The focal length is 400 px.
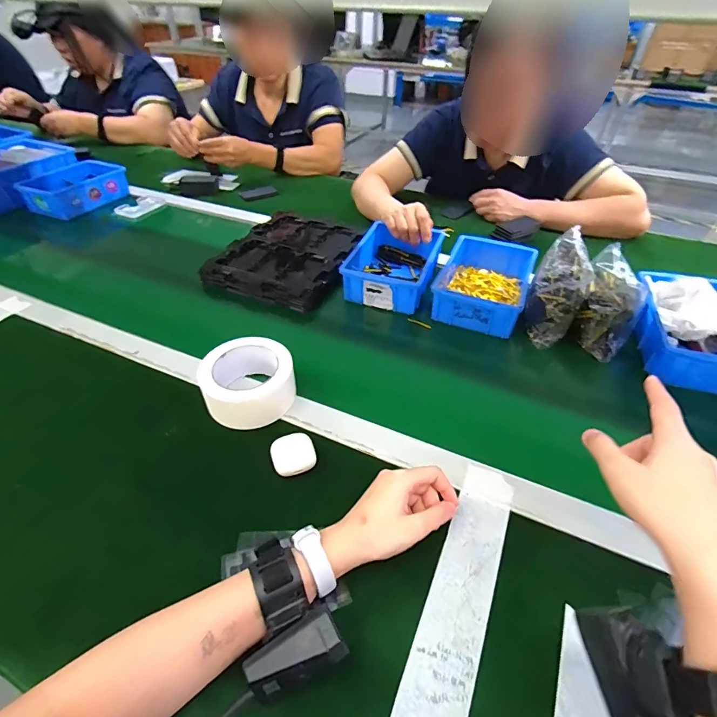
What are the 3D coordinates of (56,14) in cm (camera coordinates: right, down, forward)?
(-79.4, -90.4, 106.1)

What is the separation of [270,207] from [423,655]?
0.92m

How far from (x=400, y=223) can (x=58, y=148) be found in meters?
0.83

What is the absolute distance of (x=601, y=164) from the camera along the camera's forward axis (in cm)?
83.5

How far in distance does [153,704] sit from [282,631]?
91 mm

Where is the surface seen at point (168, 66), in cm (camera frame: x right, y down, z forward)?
(-80.4, -123.7, 170.9)

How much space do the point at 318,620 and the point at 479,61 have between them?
94.5cm

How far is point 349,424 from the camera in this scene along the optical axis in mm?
493

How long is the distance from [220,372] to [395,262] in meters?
0.41

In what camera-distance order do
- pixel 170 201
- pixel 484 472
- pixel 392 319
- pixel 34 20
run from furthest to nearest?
pixel 34 20, pixel 170 201, pixel 392 319, pixel 484 472

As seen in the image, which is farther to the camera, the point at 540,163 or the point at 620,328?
the point at 540,163

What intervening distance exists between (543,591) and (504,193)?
2.609ft

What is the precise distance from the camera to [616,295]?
22.32 inches

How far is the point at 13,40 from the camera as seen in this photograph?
1.15 meters

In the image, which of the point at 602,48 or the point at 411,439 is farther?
the point at 602,48

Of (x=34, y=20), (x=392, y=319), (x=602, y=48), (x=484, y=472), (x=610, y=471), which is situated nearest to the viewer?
(x=610, y=471)

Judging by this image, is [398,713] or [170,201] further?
[170,201]

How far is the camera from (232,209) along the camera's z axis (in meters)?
0.96

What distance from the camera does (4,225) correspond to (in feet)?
2.85

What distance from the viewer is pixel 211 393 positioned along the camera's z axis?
0.47 meters

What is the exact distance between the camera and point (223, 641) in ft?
0.97

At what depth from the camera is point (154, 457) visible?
0.46 meters

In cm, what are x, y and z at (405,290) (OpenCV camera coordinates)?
(7.3, -10.7, 63.3)
